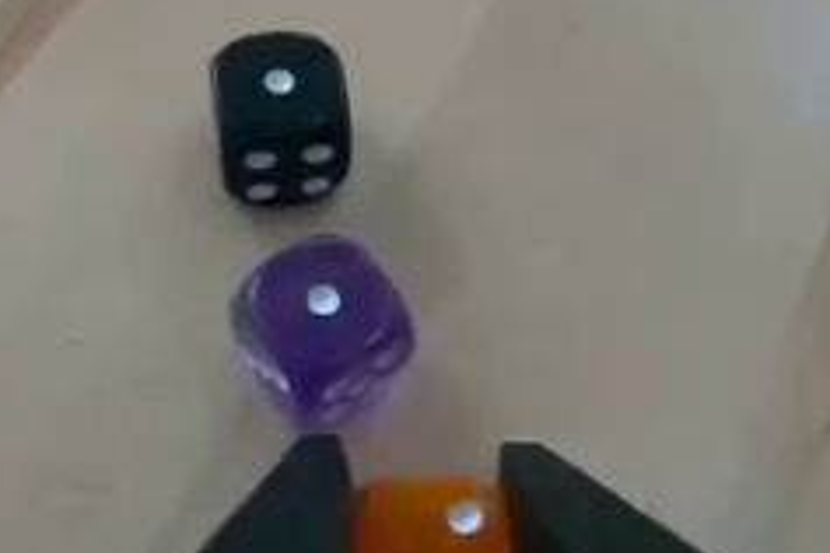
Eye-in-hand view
With the camera unmoved, the horizontal direction the black die located at 281,120 must move in to be centred is right.
Looking at the image, the black die located at 281,120 is positioned relative to the purple die located at 327,334 in this vertical direction: up.
